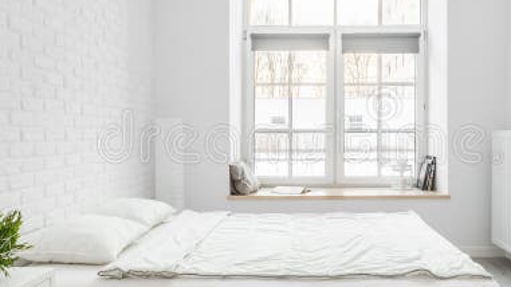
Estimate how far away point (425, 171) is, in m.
4.48
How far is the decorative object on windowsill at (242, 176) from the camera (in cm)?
433.2
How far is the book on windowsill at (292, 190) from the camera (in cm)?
446.9
